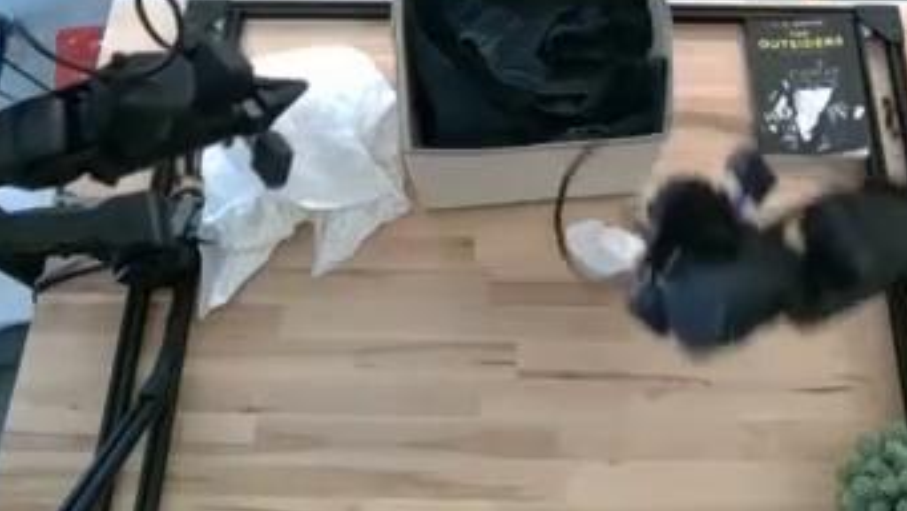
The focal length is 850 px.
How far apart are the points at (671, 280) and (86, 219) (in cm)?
61.8
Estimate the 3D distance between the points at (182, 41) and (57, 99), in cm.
11.5
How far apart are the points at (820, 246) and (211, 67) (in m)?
0.540
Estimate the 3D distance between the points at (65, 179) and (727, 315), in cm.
56.3
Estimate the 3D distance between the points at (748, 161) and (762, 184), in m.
0.028
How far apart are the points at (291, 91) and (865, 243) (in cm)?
56.8
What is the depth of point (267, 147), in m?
0.791
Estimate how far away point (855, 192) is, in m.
0.599
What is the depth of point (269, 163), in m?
0.788
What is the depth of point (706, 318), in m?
0.606
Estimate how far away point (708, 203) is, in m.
0.687
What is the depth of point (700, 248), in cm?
68.5
